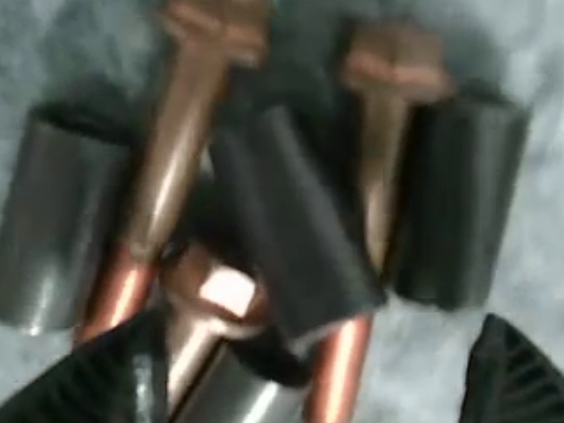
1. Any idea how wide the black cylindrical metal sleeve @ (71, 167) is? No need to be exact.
2cm
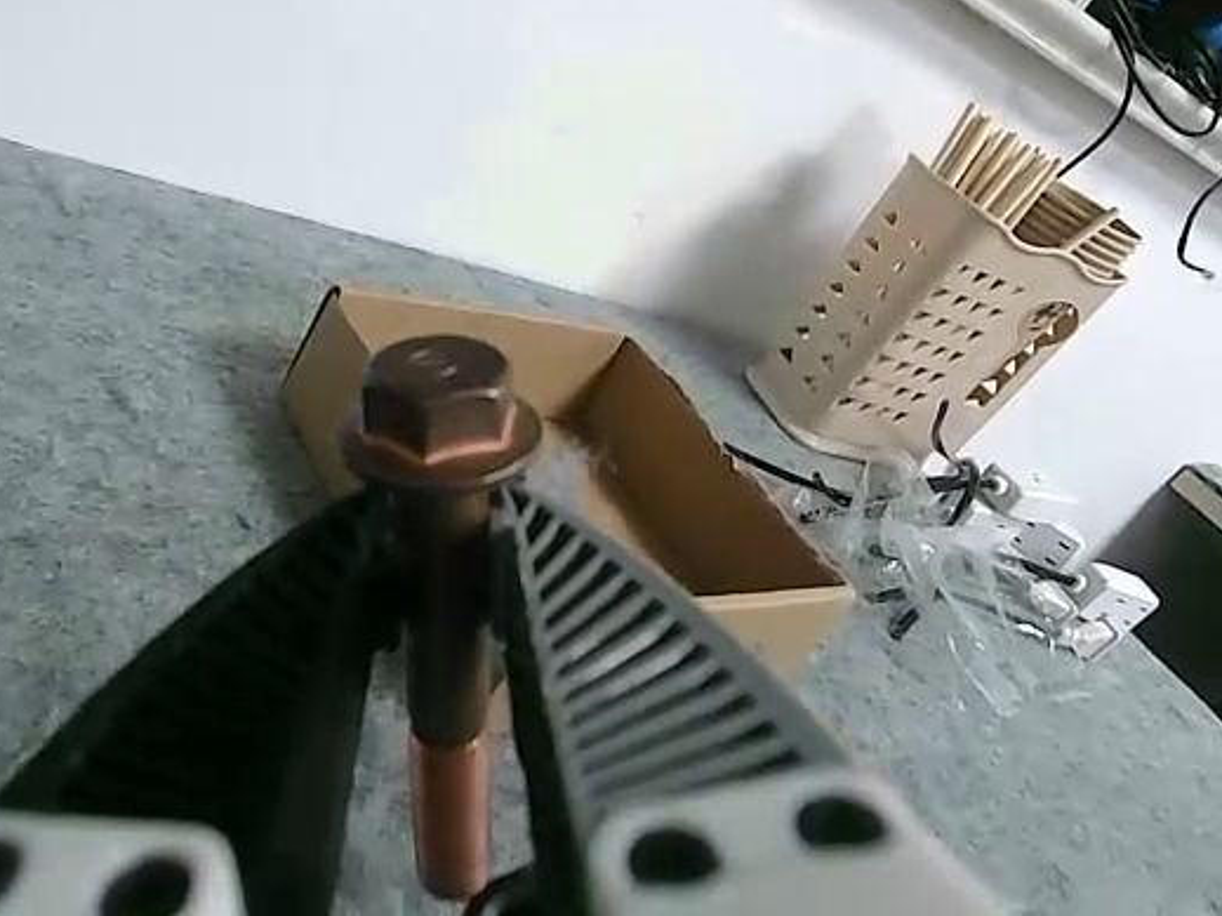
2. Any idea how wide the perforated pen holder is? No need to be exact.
13cm
